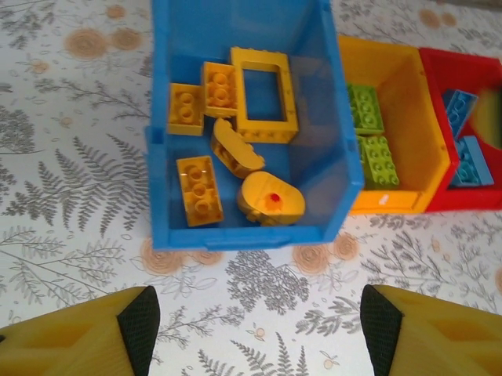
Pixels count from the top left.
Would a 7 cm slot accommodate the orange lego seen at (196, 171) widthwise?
Yes.
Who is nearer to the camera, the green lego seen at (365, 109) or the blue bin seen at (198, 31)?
The blue bin is closer to the camera.
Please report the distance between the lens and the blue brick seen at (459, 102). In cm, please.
Somewhere near 36.9 cm.
